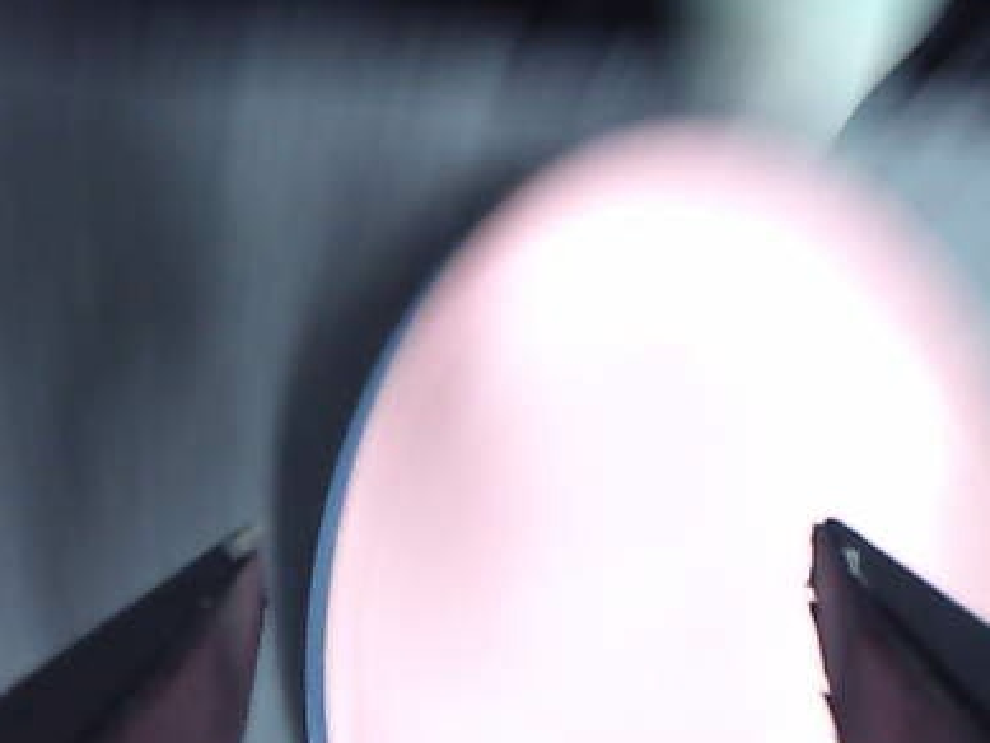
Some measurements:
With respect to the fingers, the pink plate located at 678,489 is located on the right.
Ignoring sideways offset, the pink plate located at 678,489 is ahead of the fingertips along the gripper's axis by 132mm.
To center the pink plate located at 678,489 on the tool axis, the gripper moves 31mm to the right and 69mm down.
